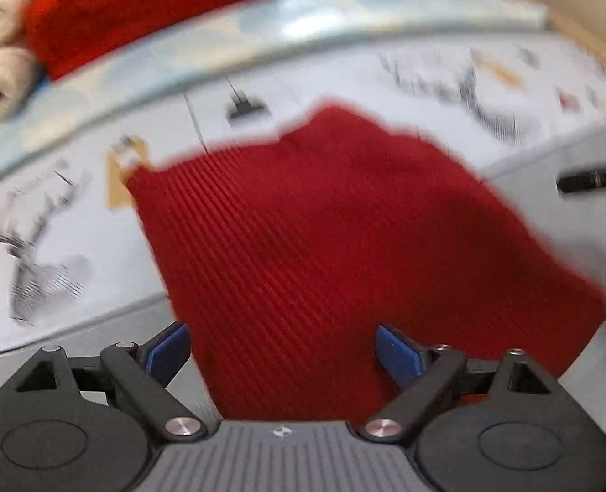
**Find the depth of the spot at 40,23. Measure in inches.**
From the lens, the spot at 40,23 is about 16 in away.

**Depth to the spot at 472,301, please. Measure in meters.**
The distance between the lens and the spot at 472,301 is 0.18 m.

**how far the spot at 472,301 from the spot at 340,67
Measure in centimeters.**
Taking depth into account, the spot at 472,301 and the spot at 340,67 are 43 cm apart.

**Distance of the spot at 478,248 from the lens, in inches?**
The estimated depth of the spot at 478,248 from the camera is 7 in.

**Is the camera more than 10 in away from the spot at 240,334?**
no

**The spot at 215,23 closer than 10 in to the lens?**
no

